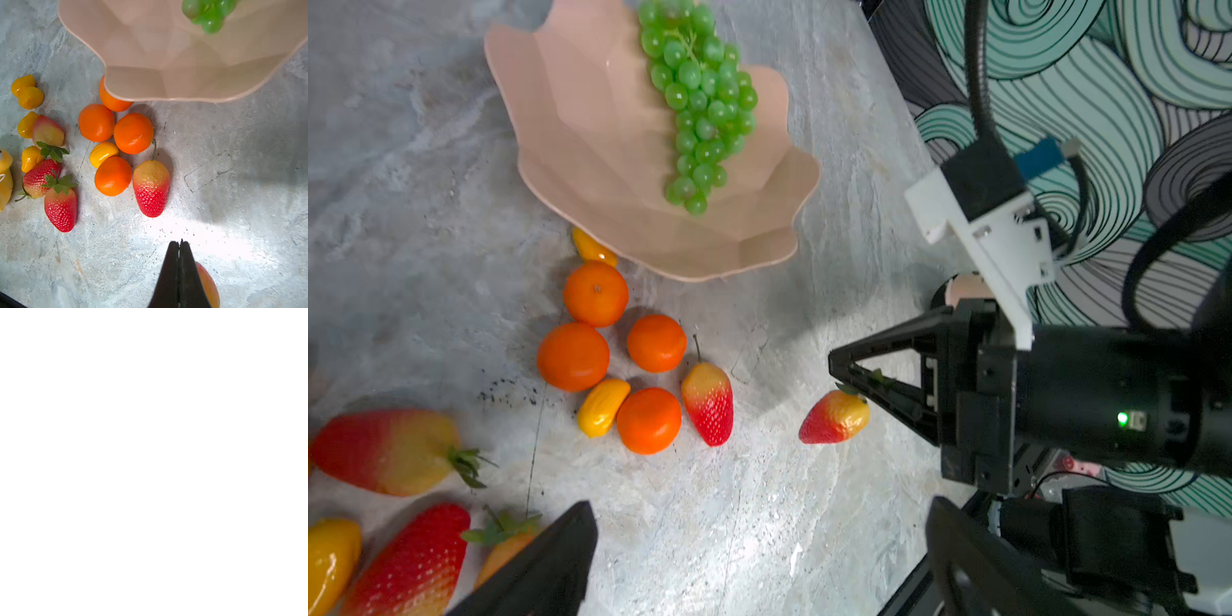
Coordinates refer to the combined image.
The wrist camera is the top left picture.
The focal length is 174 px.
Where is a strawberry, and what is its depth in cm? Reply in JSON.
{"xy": [151, 188], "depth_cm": 17.3}
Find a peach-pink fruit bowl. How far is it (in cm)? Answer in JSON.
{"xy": [164, 53], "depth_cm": 17.9}
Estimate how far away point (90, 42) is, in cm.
16.4
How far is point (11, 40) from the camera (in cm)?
29.5
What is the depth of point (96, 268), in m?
0.237
